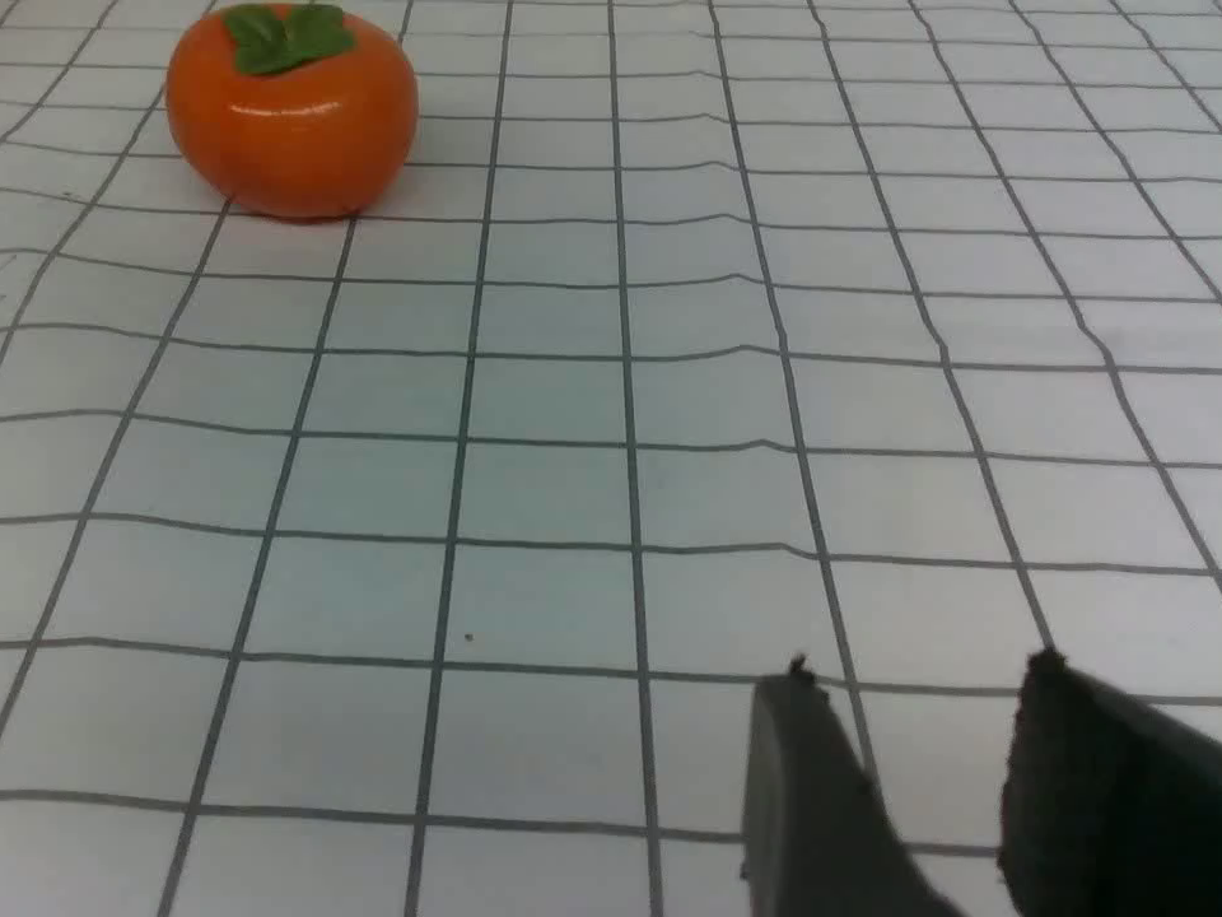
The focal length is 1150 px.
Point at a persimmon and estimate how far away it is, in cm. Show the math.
Position in the image: (288, 74)
Endpoints: (168, 112), (415, 112)
Size in the image = 415 - 168 = 247 px
Physical size ≈ 8.3 cm
Depth = focal length · physical size / size in the image = 1150 · 8.3 / 247 = 38.6 cm
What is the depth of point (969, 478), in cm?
31.4
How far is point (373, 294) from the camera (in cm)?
38.1
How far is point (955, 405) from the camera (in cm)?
33.5
